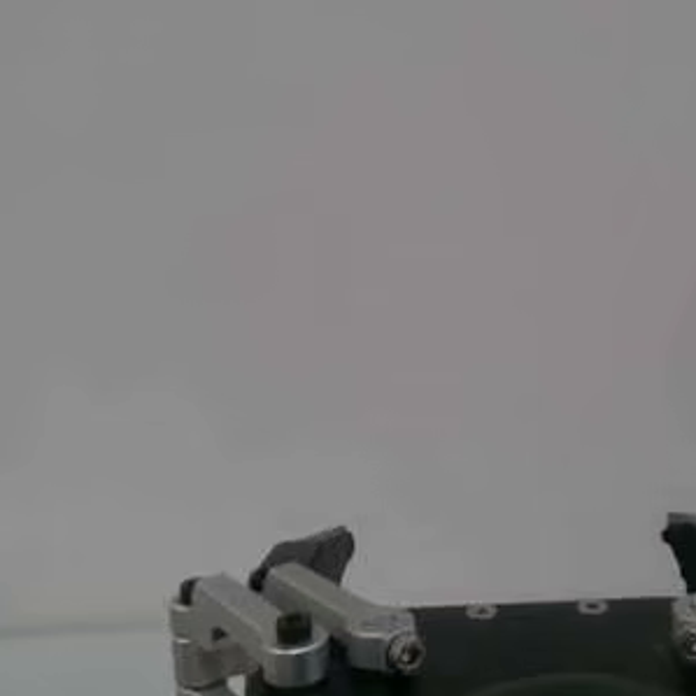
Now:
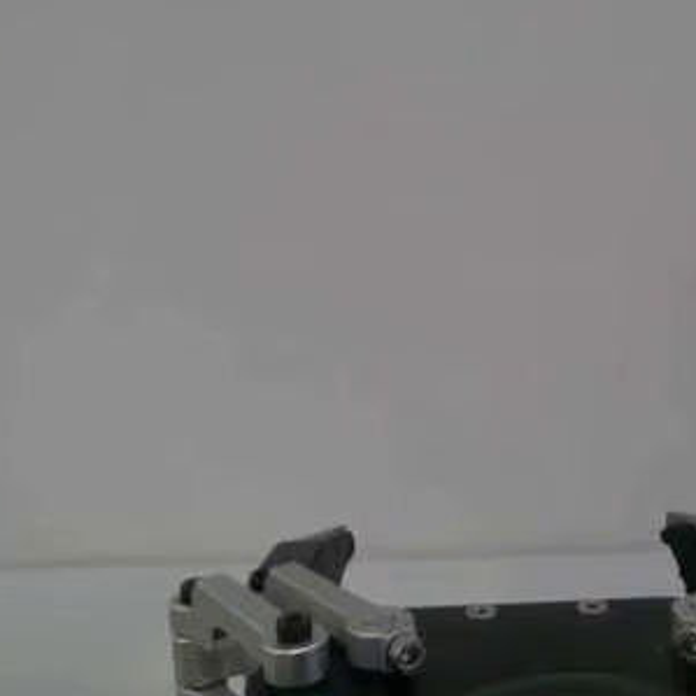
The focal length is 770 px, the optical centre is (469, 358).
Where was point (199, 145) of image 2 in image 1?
[172, 199]
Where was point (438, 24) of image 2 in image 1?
[415, 70]
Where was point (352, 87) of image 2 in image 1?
[328, 136]
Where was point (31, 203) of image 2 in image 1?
[1, 262]
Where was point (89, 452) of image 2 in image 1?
[67, 516]
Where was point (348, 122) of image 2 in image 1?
[325, 172]
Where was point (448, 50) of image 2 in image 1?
[425, 96]
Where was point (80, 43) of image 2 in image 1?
[48, 98]
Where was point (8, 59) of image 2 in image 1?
out of view
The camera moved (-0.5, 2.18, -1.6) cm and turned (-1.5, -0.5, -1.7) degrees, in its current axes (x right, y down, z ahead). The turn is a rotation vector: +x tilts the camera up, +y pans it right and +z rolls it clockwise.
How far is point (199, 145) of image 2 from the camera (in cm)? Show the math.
In image 1: (172, 199)
Lens distortion: small
Without the rotation = (172, 199) rotated by (1.5, 0.5, 1.7) degrees = (183, 170)
Disparity in y = 170 - 145 = 25 px
Pixels from centre = 170 - 358 = -188 px
Depth = (focal length × move down - pixels from centre × move ahead) / disparity = (770 × 2.18 - (-188) × (-1.6)) / 25 = (1678.6 - 300.8) / 25 = 1377.8 / 25 = 55.1 cm
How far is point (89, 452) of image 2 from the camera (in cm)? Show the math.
In image 1: (67, 516)
Lens distortion: small
Without the rotation = (67, 516) rotated by (1.5, 0.5, 1.7) degrees = (73, 483)
Disparity in y = 483 - 452 = 31 px
Pixels from centre = 483 - 358 = 125 px
Depth = (focal length × move down - pixels from centre × move ahead) / disparity = (770 × 2.18 - 125 × (-1.6)) / 31 = (1678.6 - (-200)) / 31 = 1878.6 / 31 = 60.6 cm
